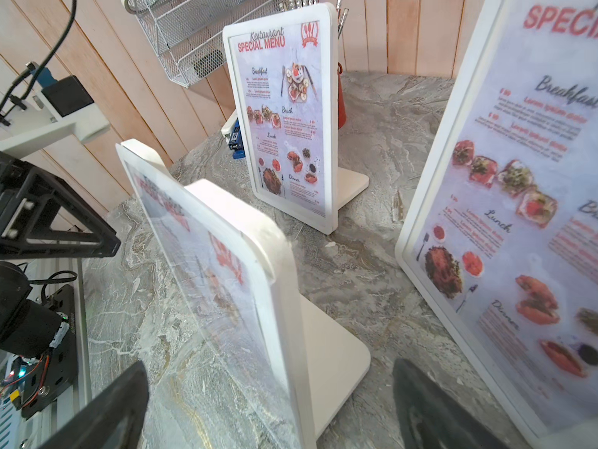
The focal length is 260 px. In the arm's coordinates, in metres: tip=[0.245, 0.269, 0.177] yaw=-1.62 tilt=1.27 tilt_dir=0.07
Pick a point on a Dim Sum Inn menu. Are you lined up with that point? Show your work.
Dim Sum Inn menu: at (536, 245)
Going straight down, the gripper lands at: (347, 447)
Gap right in the picture ~ 0.134 m
Gap up in the picture ~ 0.065 m
Picture right, in the arm's axes = (cos(yaw), sin(yaw)) = (cos(-1.62), sin(-1.62)) = (-0.049, -0.999)
Picture up, in the arm's axes = (-sin(yaw), cos(yaw)) = (0.999, -0.049)
Move = gap right * picture right + gap up * picture up = 0.134 * (-0.049, -0.999) + 0.065 * (0.999, -0.049) = (0.058, -0.137) m
Target = tip + move = (0.245, 0.269) + (0.058, -0.137) = (0.303, 0.132) m
Distance to move = sqrt(0.058**2 + (-0.137)**2) = 0.149 m
Lined up (within 0.02 m)? 0.149 >= 0.02, so no
